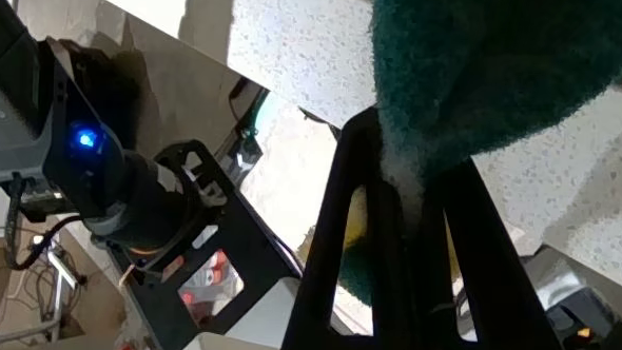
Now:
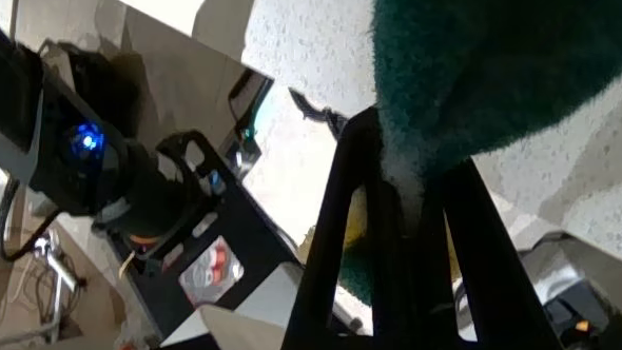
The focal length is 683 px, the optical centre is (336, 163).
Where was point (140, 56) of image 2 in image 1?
[141, 54]
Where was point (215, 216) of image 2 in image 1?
[215, 228]
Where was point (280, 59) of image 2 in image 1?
[281, 73]
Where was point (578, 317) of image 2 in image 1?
[580, 324]
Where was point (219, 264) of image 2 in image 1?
[219, 277]
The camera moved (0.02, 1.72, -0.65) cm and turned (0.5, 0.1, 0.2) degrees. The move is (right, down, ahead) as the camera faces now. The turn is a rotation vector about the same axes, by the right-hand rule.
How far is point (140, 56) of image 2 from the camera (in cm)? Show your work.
Same point in image 1: (141, 54)
Lens distortion: small
Corrected for the turn = (141, 54) rotated by (-0.5, -0.1, -0.2) degrees = (140, 61)
Disparity in y = 61 − 56 = 5 px, too small to triangulate
Depth by eye ≈ 238.9 cm
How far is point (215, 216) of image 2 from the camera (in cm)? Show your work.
Same point in image 1: (215, 228)
Lens distortion: small
Corrected for the turn = (215, 228) rotated by (-0.5, -0.1, -0.2) degrees = (214, 234)
Disparity in y = 234 − 216 = 18 px
Pixels from centre = 234 − 163 = 71 px
Depth = (focal length × move down − pixels from centre × move ahead) ÷ disparity = (683 × 1.72 − 71 × (-0.65)) ÷ 18 = (1174.76 − (-46.15)) ÷ 18 = 1220.91 ÷ 18 = 67.8 cm
